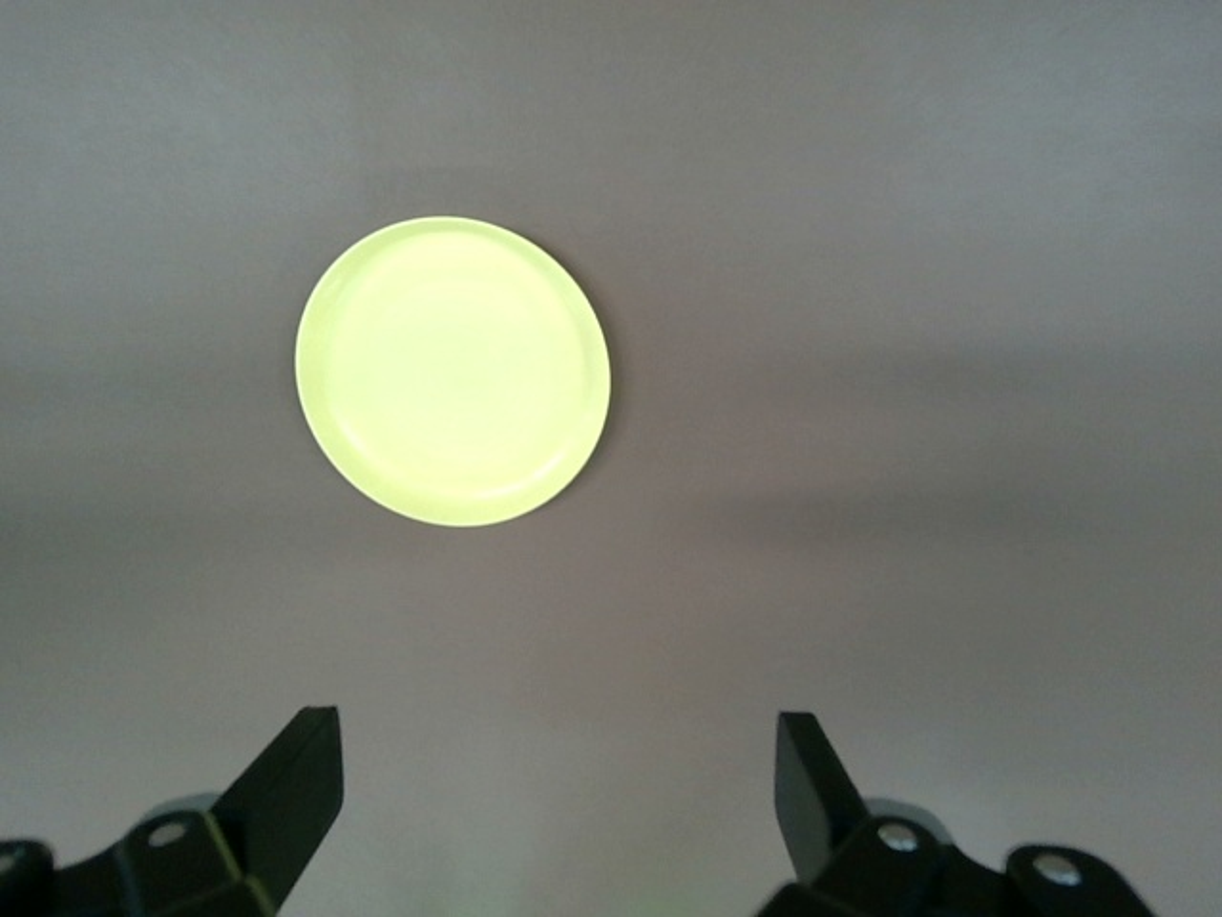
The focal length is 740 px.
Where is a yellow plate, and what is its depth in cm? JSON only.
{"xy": [455, 371], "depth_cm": 44.7}
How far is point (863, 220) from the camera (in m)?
0.424
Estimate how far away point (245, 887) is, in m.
0.090
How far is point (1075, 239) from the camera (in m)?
0.427
